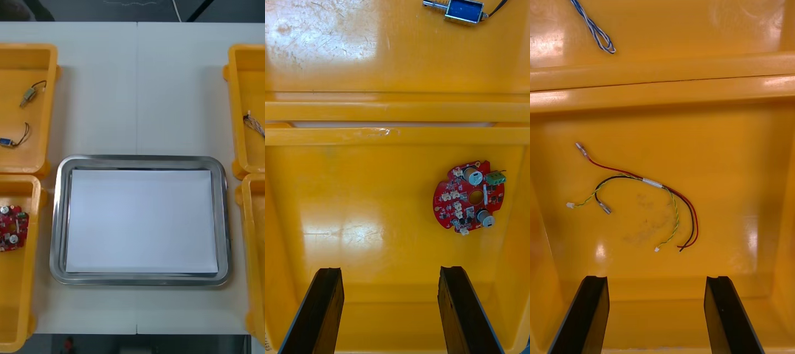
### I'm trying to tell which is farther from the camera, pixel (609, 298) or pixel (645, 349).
Pixel (609, 298)

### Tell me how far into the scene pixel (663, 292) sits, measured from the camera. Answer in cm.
31.0 cm

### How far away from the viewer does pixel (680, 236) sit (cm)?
27.9 cm

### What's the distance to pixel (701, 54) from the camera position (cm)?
21.2 cm

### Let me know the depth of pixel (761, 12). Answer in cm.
20.0 cm

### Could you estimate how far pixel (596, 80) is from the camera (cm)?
16.3 cm

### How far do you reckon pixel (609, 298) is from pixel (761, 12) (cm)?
38.4 cm

